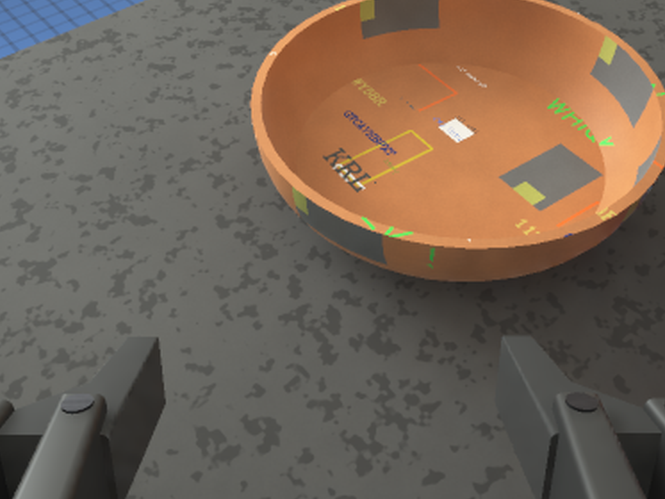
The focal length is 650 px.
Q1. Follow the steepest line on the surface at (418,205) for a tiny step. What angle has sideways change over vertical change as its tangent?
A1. Around 90°

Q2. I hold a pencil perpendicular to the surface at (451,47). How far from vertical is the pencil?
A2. Around 56°

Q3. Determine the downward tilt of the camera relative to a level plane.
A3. Around 50°

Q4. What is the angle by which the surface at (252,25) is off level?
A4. Around 0°

